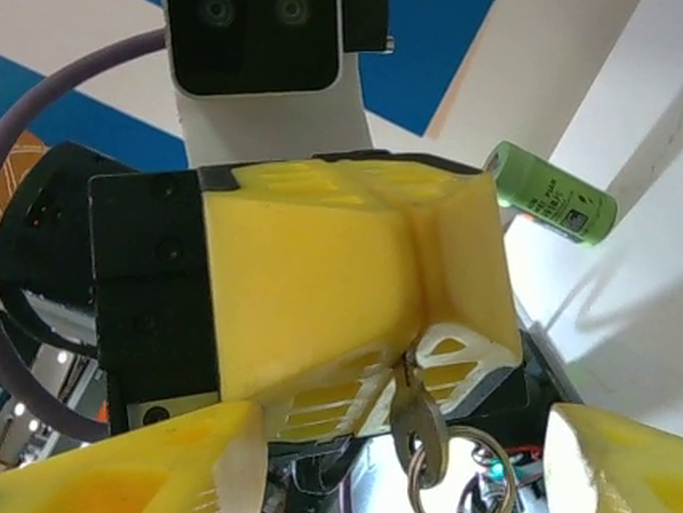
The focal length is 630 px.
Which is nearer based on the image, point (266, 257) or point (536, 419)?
point (266, 257)

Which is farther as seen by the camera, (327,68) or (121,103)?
(121,103)

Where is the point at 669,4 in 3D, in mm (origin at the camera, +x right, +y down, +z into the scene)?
(312, -240, 556)

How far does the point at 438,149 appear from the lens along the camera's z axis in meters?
0.72

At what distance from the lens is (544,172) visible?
0.49 metres

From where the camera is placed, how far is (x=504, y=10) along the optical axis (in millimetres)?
667

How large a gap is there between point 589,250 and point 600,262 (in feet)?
0.09

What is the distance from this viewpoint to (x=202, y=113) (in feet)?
0.56

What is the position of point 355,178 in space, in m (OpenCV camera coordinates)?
(0.002, -0.013, 0.108)

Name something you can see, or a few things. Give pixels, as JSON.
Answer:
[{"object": "key", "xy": [417, 435]}]

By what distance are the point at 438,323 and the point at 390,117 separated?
658 mm

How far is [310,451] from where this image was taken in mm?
129

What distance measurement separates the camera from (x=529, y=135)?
71.2 centimetres

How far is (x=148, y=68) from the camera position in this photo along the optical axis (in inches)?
27.93

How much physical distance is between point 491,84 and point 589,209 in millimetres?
258

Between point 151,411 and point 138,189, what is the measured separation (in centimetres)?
5.1

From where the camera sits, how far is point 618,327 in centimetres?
44.2

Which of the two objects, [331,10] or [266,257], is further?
[331,10]
